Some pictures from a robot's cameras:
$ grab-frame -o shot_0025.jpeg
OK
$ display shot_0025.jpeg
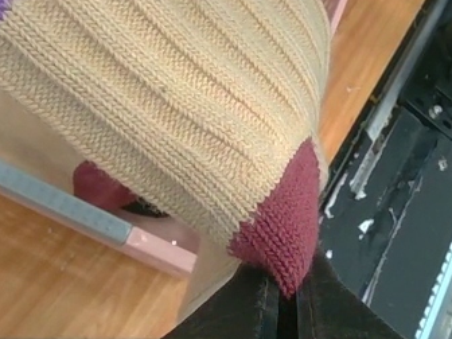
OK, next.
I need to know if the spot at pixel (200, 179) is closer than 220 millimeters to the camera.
yes
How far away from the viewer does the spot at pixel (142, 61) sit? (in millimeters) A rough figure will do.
approx. 105 millimeters
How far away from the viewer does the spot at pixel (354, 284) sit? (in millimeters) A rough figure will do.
approx. 449 millimeters
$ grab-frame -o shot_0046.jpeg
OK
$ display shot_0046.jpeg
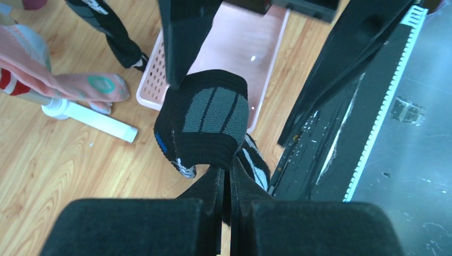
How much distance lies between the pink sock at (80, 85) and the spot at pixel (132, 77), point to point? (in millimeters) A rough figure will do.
approx. 107 millimeters
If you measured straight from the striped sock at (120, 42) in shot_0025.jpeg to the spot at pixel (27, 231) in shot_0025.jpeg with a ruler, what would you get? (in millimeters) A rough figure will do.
approx. 305 millimeters
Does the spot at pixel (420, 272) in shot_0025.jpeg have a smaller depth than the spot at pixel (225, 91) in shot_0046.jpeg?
no
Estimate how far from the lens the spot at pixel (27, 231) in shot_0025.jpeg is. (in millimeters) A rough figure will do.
approx. 383 millimeters
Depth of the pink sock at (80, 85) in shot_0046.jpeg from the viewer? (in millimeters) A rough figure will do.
approx. 401 millimeters
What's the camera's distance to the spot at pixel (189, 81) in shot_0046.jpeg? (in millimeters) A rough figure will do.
approx. 164 millimeters
